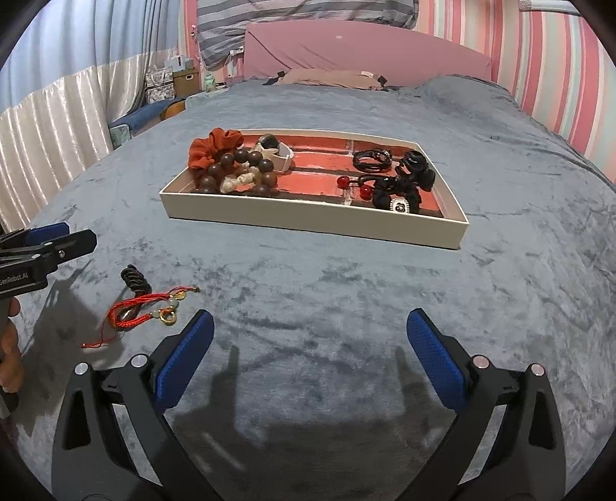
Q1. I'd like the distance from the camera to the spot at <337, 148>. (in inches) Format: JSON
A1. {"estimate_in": 15.6}

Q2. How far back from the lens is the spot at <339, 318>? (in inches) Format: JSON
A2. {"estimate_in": 6.4}

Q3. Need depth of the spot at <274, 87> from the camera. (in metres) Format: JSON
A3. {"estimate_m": 1.122}

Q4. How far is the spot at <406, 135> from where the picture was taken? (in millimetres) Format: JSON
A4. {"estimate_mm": 505}

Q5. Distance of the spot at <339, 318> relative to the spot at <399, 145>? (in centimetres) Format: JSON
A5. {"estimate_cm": 34.1}

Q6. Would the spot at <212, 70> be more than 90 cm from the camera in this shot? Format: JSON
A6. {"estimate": true}

